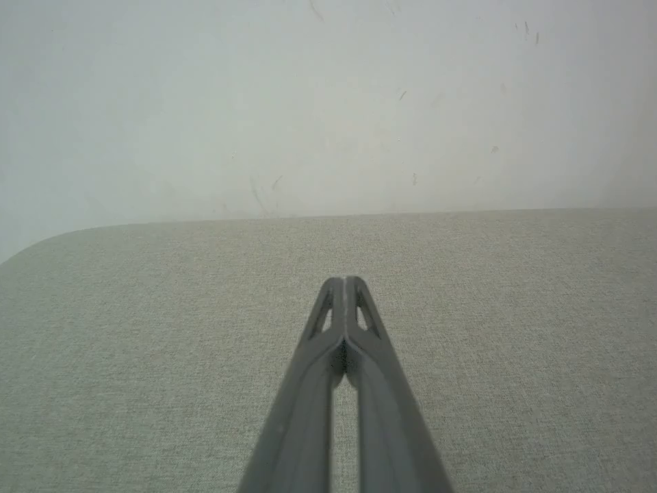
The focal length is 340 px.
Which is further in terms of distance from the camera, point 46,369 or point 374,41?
point 374,41

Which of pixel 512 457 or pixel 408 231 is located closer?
pixel 512 457

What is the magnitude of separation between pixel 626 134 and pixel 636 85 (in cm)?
7.8

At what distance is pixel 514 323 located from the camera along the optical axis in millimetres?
234

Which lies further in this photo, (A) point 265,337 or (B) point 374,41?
(B) point 374,41

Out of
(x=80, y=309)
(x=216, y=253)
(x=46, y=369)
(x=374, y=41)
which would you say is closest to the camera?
(x=46, y=369)

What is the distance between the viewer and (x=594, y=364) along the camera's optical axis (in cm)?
20.0

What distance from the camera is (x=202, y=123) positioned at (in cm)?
51.3

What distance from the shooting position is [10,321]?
0.978 feet

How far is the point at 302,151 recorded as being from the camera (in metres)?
0.532

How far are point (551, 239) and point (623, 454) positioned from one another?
207 mm

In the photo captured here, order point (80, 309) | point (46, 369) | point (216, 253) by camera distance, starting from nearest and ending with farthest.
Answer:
1. point (46, 369)
2. point (80, 309)
3. point (216, 253)

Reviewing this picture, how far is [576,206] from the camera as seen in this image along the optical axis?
0.563m

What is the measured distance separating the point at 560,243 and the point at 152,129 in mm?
563

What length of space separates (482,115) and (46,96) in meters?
0.639

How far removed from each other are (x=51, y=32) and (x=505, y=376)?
0.646 m

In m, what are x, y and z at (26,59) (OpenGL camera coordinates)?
(-0.417, 0.257, -0.466)

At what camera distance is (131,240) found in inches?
16.01

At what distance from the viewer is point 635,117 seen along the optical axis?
46.8 centimetres

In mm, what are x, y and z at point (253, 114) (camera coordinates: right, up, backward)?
(-111, 196, -501)

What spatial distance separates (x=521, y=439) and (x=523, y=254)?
0.180m

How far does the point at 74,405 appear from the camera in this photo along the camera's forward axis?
0.721 ft

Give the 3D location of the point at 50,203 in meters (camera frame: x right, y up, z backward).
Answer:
(-0.484, 0.075, -0.607)
